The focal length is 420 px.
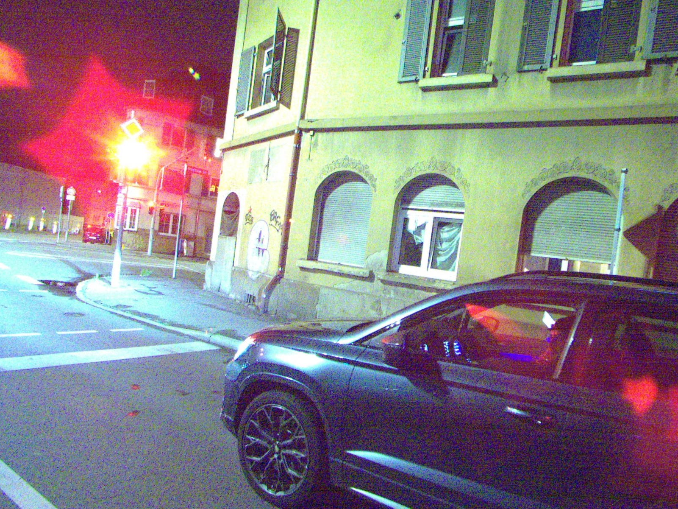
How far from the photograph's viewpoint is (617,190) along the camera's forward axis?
5903 mm

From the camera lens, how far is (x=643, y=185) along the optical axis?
5.76m

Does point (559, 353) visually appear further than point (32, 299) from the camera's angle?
No

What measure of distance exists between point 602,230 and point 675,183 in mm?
1062

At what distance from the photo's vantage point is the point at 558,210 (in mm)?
6485

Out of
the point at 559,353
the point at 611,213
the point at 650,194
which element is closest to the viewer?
the point at 559,353

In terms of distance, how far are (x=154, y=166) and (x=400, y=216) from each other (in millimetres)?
27508

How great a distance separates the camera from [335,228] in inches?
337

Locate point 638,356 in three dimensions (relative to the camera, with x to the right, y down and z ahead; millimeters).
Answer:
(1407, 457, 1878)

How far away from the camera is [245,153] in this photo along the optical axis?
11.0 m

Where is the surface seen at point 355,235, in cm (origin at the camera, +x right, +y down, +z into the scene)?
(33, -36, 830)

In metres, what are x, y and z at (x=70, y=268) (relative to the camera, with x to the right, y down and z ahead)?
(-9.06, 0.45, 14.65)

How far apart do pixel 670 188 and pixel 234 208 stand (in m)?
9.94

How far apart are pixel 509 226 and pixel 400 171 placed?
2176 millimetres

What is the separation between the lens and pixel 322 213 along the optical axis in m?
8.74

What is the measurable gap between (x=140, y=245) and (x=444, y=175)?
28353 mm

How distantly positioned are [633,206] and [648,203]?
0.18 metres

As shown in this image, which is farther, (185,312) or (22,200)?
(22,200)

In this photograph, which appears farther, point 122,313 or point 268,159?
point 268,159

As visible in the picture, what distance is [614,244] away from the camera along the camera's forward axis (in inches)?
239

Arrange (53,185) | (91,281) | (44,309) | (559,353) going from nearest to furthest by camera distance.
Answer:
(559,353), (44,309), (91,281), (53,185)

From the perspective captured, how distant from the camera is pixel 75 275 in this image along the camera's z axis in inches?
511

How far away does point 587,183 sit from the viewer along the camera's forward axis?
20.7 feet
